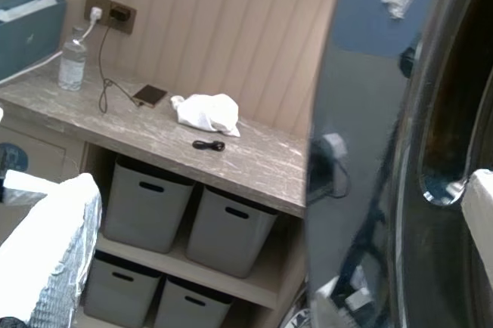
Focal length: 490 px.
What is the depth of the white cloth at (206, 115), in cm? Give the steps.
Actual span: about 21.3 cm
Opposite edges: (175, 115), (238, 115)
Apparent span = 238 - 175 = 63 px
Distance from the camera = focal length * actual span / apparent span = 490 * 21.3 / 63 = 165.7 cm
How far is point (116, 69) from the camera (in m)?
1.726
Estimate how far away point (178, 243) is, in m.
1.741
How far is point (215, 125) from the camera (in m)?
1.597
